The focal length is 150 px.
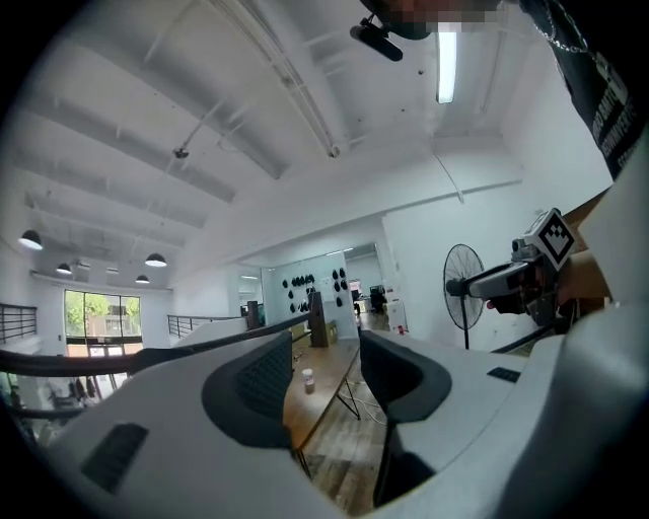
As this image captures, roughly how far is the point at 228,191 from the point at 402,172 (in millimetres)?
3468

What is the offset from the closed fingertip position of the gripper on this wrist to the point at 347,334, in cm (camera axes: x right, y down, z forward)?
(54.7, 187.1, 352.4)

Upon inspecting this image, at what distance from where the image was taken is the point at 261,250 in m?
2.623

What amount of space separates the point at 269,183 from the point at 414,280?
3.044 meters

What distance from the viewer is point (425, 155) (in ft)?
5.680

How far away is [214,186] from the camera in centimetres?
268.0

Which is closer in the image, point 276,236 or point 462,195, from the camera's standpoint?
point 462,195

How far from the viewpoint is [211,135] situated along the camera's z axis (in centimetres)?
162.8

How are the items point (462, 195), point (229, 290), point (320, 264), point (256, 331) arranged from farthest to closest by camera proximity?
1. point (320, 264)
2. point (229, 290)
3. point (462, 195)
4. point (256, 331)

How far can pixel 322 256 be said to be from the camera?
4.251 meters

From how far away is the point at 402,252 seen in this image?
5.695 feet

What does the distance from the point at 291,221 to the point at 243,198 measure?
5.336 ft

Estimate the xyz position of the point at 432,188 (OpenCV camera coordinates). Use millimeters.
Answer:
(1388, -917, 1645)

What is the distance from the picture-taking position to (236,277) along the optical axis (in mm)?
3567

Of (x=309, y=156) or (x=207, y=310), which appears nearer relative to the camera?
(x=309, y=156)

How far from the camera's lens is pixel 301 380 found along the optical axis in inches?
29.44

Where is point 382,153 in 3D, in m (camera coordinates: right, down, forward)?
(0.875, -1.606, 1.988)

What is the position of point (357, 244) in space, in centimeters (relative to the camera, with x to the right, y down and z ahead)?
(83.1, -35.7, 390.8)

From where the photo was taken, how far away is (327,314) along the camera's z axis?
3.911 m

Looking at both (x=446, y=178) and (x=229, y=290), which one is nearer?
(x=446, y=178)

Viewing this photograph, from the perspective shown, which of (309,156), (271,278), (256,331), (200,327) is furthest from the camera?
(271,278)

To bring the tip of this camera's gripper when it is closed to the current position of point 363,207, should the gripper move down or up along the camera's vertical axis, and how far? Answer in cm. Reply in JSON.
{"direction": "up", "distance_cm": 74.5}

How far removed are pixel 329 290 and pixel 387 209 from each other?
2722mm

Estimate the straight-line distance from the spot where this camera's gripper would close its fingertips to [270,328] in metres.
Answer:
1.297

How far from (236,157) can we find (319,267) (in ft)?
10.502

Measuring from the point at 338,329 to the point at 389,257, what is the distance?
224.1 cm

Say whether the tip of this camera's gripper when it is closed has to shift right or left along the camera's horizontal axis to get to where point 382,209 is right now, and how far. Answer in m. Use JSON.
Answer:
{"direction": "right", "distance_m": 0.736}
